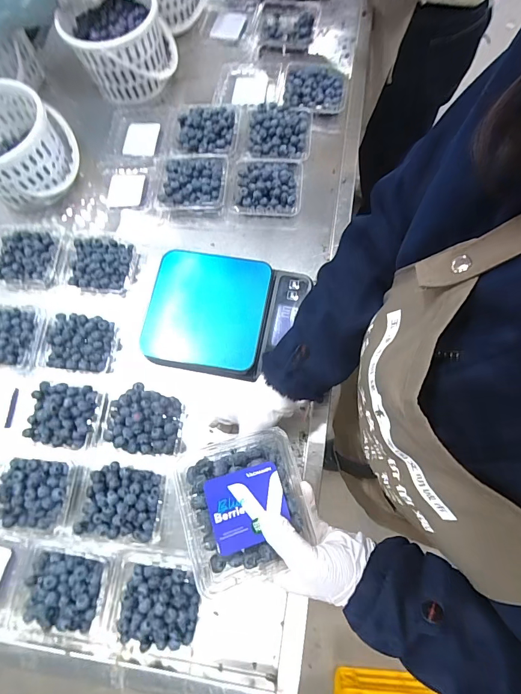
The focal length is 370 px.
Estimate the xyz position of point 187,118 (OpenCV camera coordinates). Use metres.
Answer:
(-0.134, -0.429, 0.714)

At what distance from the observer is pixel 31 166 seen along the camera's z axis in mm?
648

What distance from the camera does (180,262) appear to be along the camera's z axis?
1.965 feet

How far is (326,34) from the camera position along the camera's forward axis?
78.9 centimetres

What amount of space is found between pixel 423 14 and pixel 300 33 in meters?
0.238

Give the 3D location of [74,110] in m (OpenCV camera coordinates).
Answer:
(-0.447, -0.574, 0.939)

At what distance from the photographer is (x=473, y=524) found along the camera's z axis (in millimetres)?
203

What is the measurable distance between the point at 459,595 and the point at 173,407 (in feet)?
1.388

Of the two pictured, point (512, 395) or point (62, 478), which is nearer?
point (512, 395)

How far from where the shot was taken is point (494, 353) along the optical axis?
0.180 meters

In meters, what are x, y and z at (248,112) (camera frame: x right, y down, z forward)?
(-0.020, -0.448, 0.720)

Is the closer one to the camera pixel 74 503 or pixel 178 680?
pixel 178 680

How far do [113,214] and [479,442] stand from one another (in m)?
0.715

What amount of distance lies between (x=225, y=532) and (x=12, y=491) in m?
0.388

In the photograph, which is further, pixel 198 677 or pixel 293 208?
pixel 293 208

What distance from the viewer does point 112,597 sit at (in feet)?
1.704

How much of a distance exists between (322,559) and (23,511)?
455 millimetres

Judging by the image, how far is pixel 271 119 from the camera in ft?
2.270

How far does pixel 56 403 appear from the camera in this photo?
565mm

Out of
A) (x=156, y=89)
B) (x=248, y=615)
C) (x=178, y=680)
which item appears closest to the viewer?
(x=178, y=680)

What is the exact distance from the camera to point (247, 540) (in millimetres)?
326

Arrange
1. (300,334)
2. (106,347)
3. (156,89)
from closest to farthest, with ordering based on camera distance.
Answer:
(300,334)
(106,347)
(156,89)

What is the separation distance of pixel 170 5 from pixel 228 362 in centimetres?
76.8
